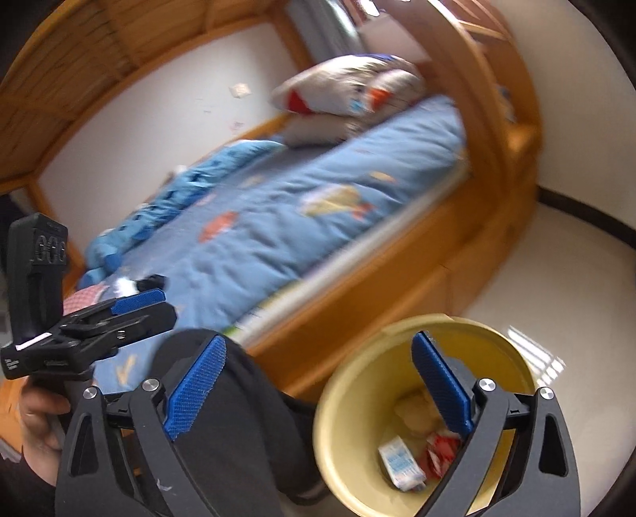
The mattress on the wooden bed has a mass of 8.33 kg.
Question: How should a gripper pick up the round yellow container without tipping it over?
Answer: Grip the rim and keep it upright

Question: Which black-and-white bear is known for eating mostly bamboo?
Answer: The giant panda

Question: depth check: the spot at pixel (203,256) vs the spot at pixel (348,298), which is farther
Answer: The spot at pixel (203,256)

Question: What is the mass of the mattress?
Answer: The mattress has a mass of 8.33 kg.

Question: The bed at (318,238) vs the spot at pixel (251,170): is the first one farther from the camera?
Answer: No

Question: Depth estimate for the spot at pixel (378,436), please.
Answer: About 16.1 inches

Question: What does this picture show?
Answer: A bedroom seen from a gripper with blue pads, with a wooden bed covered in blue bedding and a yellow bin holding some trash on the floor.

Question: If you measured straight from the spot at pixel (402,369) to the spot at pixel (348,298) with a ruler, what would you get?
Answer: About 6.7 inches

